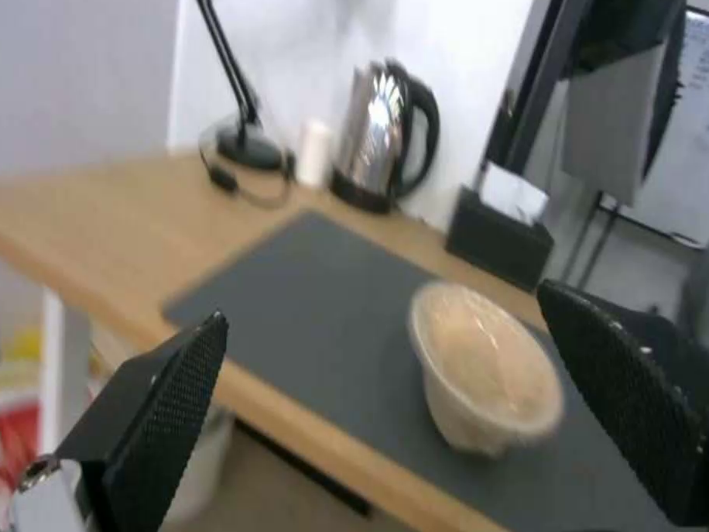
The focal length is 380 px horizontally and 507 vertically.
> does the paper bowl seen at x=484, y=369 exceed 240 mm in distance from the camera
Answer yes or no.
yes
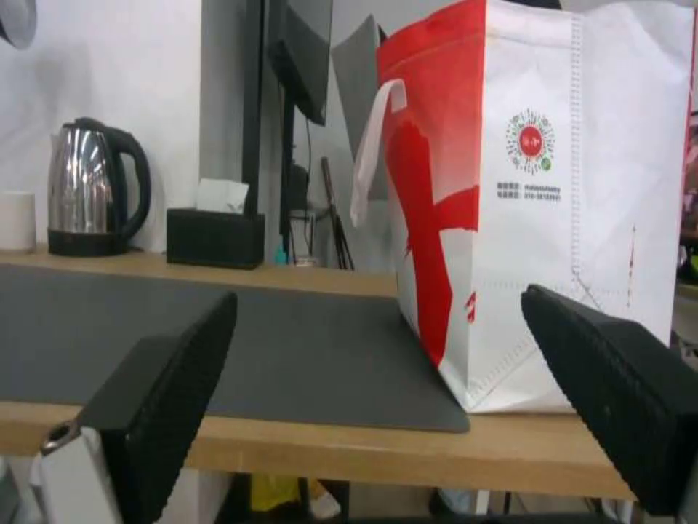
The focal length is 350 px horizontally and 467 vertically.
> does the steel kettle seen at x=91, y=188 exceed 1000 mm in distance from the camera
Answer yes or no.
no
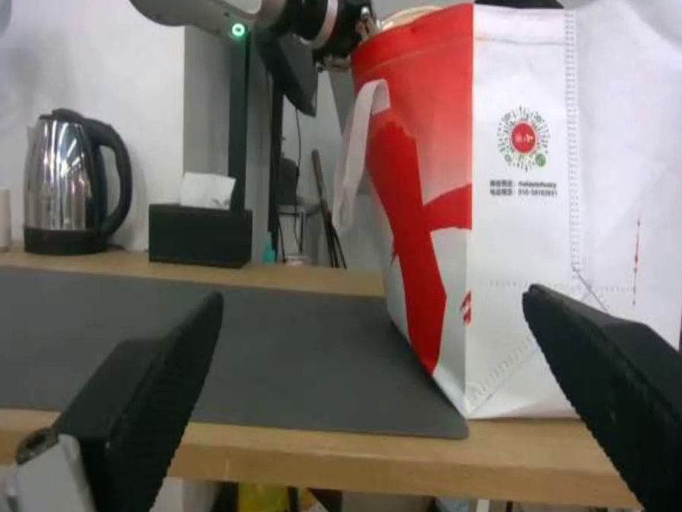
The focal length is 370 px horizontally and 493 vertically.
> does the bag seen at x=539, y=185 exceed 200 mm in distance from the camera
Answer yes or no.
yes
